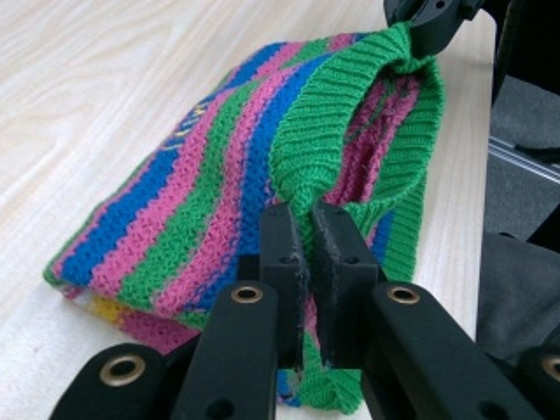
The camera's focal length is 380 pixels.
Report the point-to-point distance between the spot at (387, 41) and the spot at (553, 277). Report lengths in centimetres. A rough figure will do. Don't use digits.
Thirty-one centimetres.

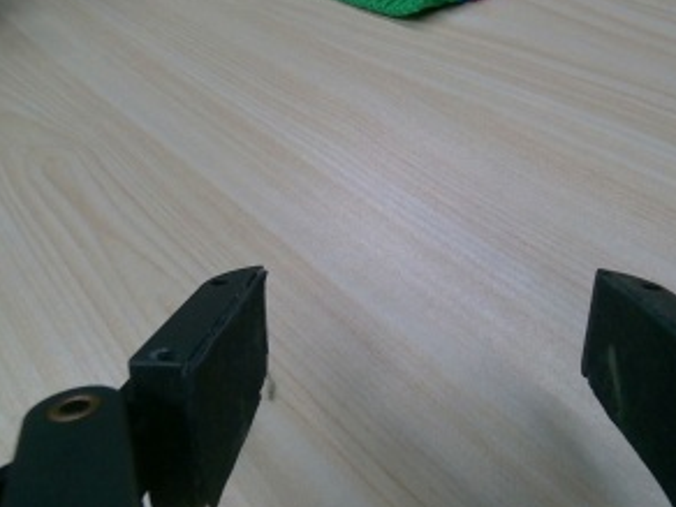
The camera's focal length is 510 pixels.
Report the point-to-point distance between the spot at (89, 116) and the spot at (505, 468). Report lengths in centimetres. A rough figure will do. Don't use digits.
Twenty-one centimetres.

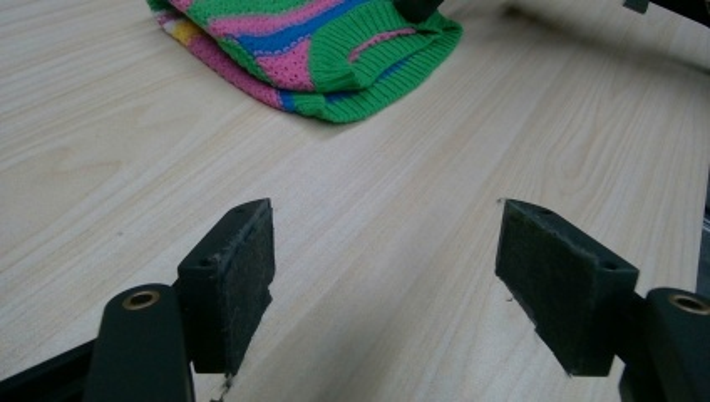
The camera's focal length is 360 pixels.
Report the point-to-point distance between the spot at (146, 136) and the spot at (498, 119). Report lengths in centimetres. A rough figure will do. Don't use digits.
Nineteen centimetres.

